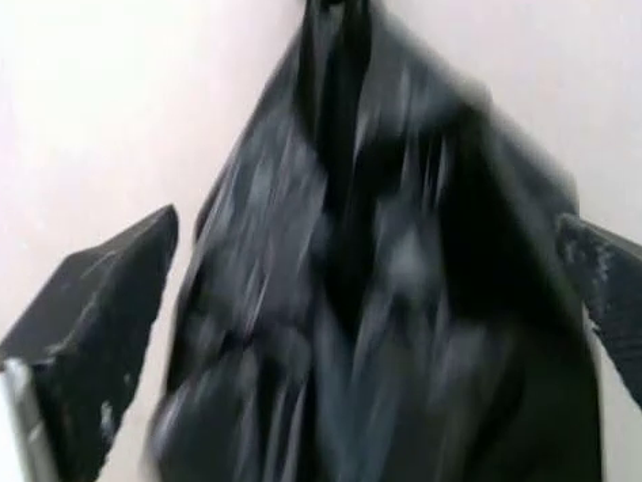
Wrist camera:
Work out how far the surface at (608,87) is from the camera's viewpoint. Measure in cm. Approx. 28.1 centimeters
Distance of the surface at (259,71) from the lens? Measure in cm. Approx. 36.6 centimeters
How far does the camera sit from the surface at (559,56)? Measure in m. Approx. 0.289 meters
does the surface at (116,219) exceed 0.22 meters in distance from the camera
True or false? True
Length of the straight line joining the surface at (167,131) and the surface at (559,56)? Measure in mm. Approx. 327 millimeters
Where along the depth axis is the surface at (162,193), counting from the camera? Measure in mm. Approx. 420 millimeters
